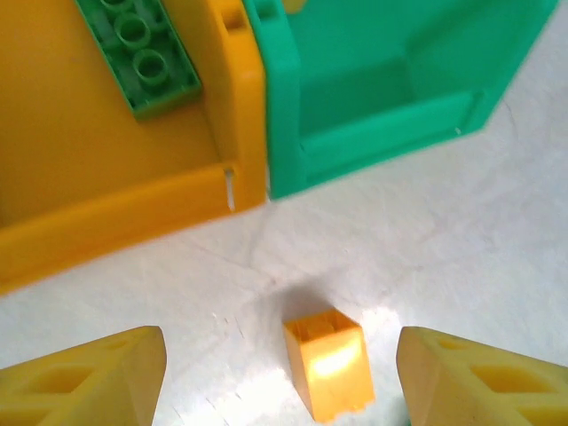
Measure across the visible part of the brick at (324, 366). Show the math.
True size ≈ 4.1 cm
Endpoints: (292, 374), (368, 356)
Apparent size = √((368 - 292)² + (374 - 356)²) = 78 px
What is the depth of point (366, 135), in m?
0.148
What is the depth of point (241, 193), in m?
0.139
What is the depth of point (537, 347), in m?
0.231
